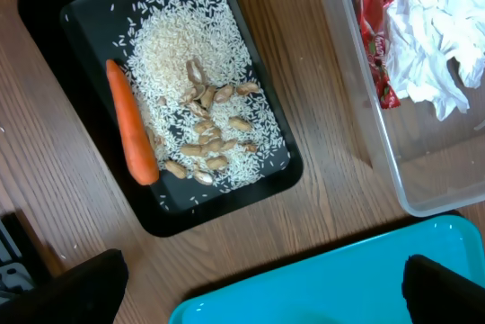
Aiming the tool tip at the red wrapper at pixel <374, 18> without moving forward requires 10.1 cm right and 7.4 cm up.
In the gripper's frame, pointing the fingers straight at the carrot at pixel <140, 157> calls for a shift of 13.3 cm left and 5.8 cm down.
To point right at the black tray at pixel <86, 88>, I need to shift 19.0 cm left and 0.8 cm up.
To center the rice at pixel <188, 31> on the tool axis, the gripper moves 8.0 cm left and 6.3 cm up.
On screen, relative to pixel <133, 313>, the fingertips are higher.
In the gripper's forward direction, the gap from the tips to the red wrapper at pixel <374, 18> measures 23.2 cm.
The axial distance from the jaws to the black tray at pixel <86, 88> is 23.8 cm.
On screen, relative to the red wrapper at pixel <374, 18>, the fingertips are lower.
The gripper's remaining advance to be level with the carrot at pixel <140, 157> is 20.9 cm.
